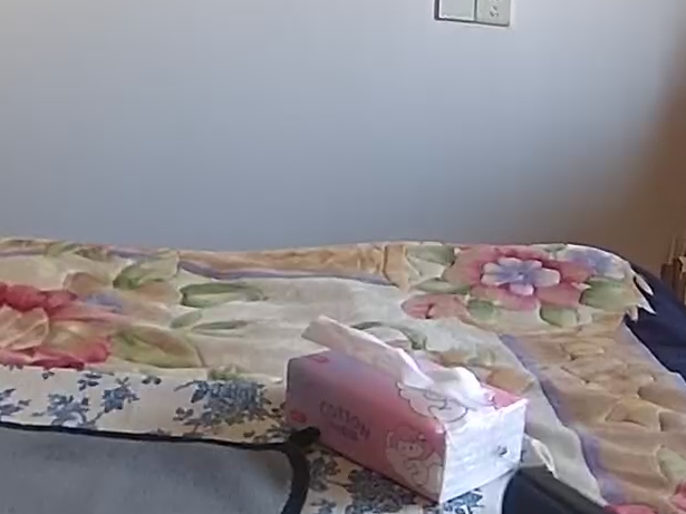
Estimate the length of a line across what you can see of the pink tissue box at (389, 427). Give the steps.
Actual span ≈ 16.8 cm
Endpoints: (285, 404), (518, 457)
Span in the image = sqrt((518 - 285)^2 + (457 - 404)^2) = 239 px
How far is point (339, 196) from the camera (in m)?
1.762
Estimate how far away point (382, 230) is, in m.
1.774
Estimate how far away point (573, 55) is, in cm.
164.5
